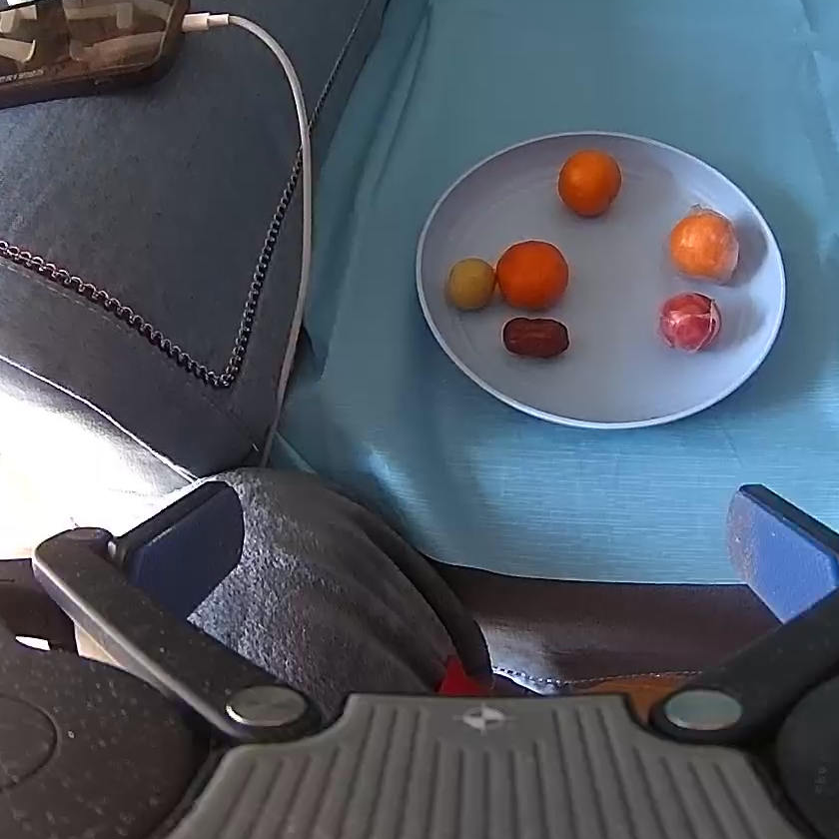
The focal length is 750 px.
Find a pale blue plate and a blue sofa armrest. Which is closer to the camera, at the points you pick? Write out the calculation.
Pale blue plate: pixel (512, 374), depth ≈ 37.9 cm
Blue sofa armrest: pixel (163, 144), depth ≈ 31.0 cm
Compare the depths: 31.0 < 37.9
Answer: blue sofa armrest
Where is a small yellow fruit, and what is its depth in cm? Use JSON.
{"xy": [469, 284], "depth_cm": 39.4}
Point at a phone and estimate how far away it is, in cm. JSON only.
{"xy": [43, 49], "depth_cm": 30.4}
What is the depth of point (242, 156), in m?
0.353
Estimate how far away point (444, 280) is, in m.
0.401
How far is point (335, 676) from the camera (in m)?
0.243
